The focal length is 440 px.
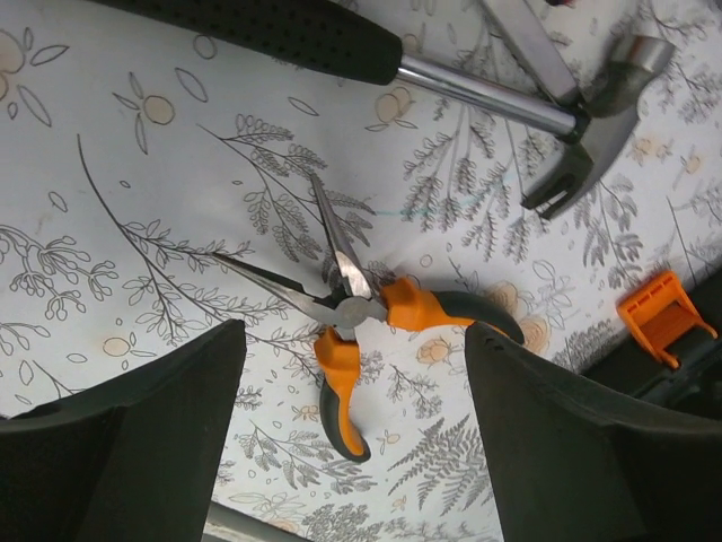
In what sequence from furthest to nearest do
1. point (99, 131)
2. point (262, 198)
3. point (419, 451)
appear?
1. point (419, 451)
2. point (262, 198)
3. point (99, 131)

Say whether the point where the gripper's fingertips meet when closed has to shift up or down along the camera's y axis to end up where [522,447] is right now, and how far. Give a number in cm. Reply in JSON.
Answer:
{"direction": "down", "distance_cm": 1.9}

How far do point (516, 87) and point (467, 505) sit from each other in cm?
30.3

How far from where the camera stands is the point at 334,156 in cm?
15.3

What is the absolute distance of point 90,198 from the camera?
5.26 inches

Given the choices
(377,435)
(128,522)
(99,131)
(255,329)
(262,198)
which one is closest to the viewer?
(128,522)

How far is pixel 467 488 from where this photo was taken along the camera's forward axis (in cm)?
32.1

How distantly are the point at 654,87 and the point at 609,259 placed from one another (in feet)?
0.290

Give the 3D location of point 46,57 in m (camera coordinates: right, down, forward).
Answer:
(-0.082, -0.057, 0.113)

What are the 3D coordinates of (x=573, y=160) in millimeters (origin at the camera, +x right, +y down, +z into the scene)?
(87, -48, 181)

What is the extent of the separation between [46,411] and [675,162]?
0.264 m

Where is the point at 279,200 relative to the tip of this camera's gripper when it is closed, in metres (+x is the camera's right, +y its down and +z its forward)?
(-0.026, -0.046, 0.006)

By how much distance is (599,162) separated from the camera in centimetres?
17.4

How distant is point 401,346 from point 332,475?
0.320 feet

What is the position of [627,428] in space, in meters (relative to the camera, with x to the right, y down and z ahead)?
(0.038, 0.022, 0.063)

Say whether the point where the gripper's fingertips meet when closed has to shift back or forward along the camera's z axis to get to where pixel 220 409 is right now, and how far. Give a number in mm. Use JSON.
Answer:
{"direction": "back", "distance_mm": 25}

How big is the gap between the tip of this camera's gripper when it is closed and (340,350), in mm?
33

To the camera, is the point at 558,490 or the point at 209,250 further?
the point at 209,250

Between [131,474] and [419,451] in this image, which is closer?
[131,474]

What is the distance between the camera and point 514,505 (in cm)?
10.2

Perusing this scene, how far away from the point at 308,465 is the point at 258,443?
3.8cm

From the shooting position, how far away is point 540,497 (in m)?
0.087

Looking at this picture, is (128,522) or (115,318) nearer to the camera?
(128,522)

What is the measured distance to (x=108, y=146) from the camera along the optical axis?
0.128 metres

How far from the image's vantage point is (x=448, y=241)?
0.191m

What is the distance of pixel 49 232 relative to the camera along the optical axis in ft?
0.442

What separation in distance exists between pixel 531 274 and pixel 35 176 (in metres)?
0.206
